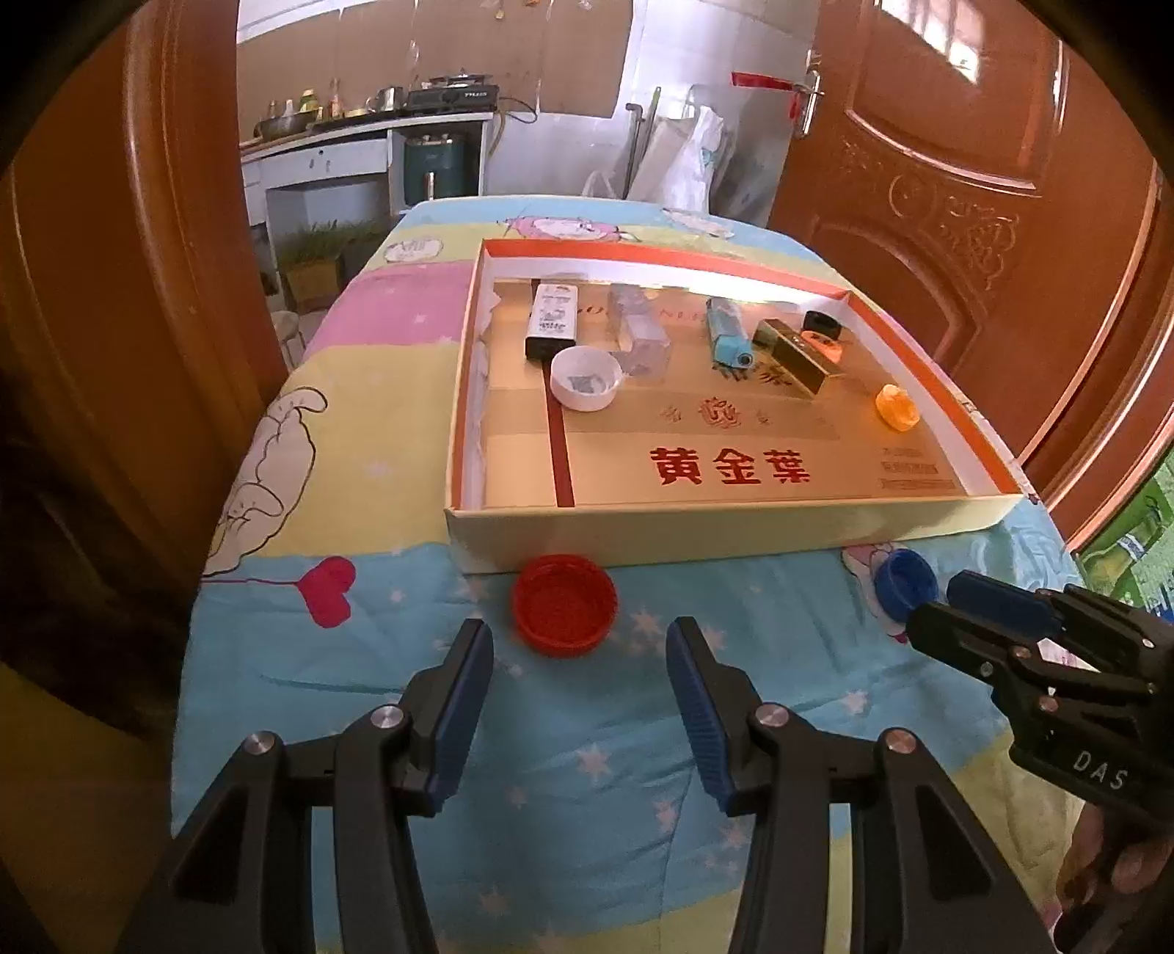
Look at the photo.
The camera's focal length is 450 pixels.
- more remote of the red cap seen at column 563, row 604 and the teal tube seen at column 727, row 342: the teal tube
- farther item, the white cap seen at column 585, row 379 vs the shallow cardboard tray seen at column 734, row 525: the white cap
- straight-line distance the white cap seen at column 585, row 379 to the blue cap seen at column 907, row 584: 16.6 cm
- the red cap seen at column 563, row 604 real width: 3.2 cm
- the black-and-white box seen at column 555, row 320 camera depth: 21.7 cm
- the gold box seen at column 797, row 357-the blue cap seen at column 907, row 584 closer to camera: the blue cap
